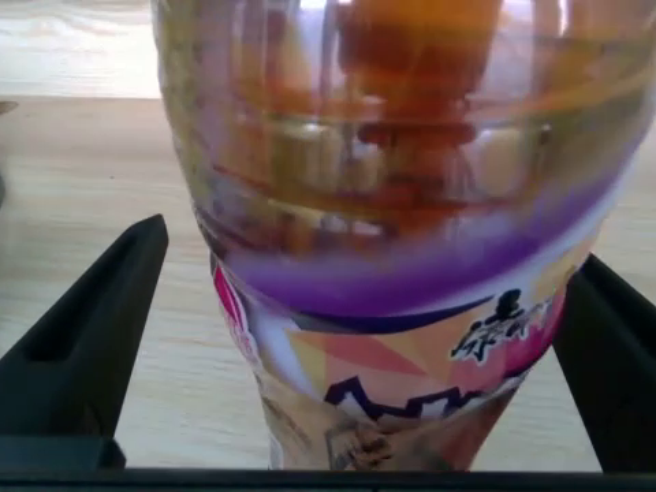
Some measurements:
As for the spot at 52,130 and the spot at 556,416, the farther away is the spot at 52,130.
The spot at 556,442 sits eighteen centimetres from the camera.
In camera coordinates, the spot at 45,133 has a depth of forty-five centimetres.
